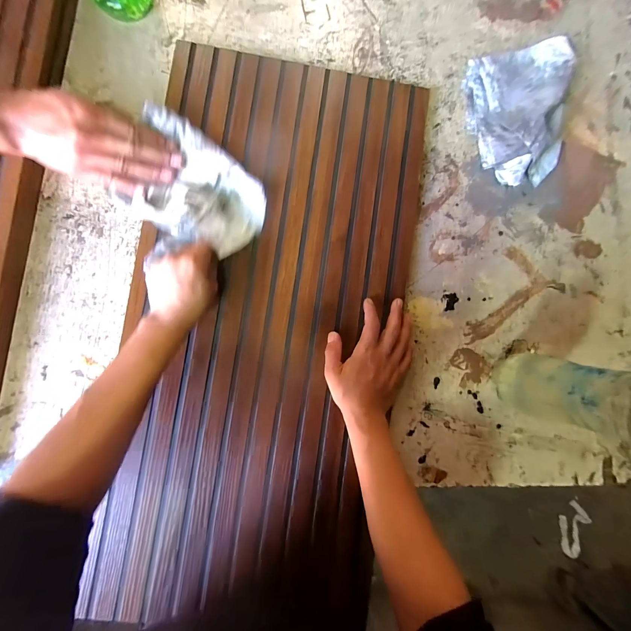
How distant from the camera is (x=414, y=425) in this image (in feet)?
1.356

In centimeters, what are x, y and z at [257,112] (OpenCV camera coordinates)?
(-8.3, -29.0, 41.4)

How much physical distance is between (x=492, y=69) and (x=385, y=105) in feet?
0.576

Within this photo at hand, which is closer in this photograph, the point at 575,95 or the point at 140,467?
the point at 140,467

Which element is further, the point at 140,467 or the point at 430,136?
the point at 430,136

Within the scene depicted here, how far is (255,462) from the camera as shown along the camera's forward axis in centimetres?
38.2

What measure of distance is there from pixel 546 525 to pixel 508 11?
6.084 feet

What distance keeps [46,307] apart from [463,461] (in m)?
0.612

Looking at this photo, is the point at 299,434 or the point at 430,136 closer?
the point at 299,434

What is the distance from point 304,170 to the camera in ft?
1.344

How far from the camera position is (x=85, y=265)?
1.300 feet

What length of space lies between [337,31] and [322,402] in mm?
552

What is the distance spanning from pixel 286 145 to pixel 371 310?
262 millimetres

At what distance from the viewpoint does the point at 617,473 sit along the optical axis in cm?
43.4

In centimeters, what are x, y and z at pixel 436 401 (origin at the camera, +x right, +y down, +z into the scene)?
(17.3, 12.3, 41.6)

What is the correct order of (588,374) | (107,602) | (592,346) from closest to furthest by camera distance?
(588,374) < (107,602) < (592,346)

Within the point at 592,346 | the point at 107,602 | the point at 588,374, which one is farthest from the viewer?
the point at 592,346

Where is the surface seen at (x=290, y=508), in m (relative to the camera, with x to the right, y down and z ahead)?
(-0.033, 0.254, 0.381)

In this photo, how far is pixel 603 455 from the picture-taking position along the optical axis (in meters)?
0.427

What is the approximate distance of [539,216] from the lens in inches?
17.30

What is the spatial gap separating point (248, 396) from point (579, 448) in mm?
484

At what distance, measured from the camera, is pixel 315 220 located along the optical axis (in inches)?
16.02

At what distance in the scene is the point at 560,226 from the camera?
441mm
